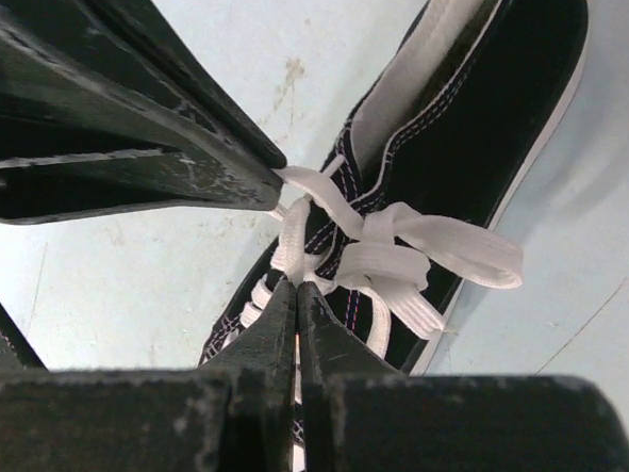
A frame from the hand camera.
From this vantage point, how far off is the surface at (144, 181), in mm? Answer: 125
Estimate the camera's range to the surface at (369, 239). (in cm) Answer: 14.0
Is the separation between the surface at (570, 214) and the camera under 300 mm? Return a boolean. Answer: True
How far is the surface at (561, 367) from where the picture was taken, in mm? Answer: 185
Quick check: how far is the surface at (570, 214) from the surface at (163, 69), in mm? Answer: 158
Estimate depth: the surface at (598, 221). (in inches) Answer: 7.0
